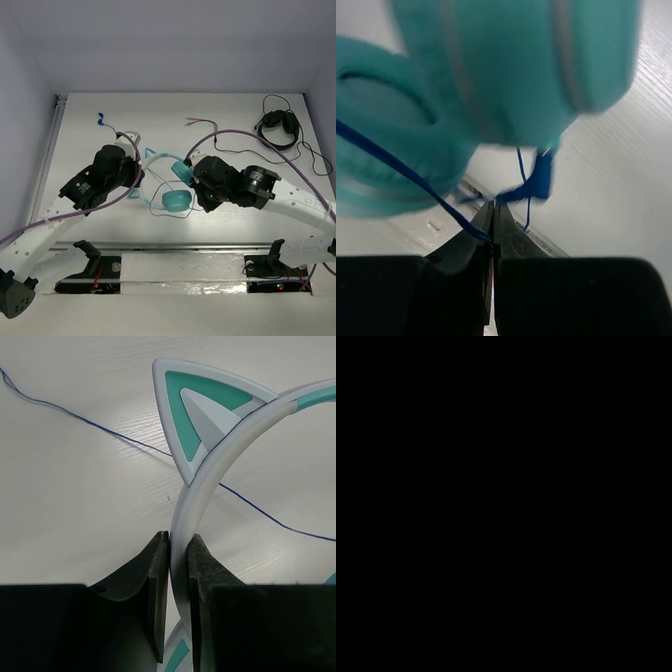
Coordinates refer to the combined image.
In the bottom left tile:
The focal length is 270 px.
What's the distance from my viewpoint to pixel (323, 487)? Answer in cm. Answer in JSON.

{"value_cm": 37.6}

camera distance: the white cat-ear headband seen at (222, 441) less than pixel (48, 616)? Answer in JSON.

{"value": false}

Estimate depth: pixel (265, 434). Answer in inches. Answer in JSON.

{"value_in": 14.4}

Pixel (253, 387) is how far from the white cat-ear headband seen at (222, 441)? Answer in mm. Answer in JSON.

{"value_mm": 25}

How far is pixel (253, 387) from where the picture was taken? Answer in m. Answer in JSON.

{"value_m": 0.109}

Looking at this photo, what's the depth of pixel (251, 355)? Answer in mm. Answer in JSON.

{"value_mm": 370}

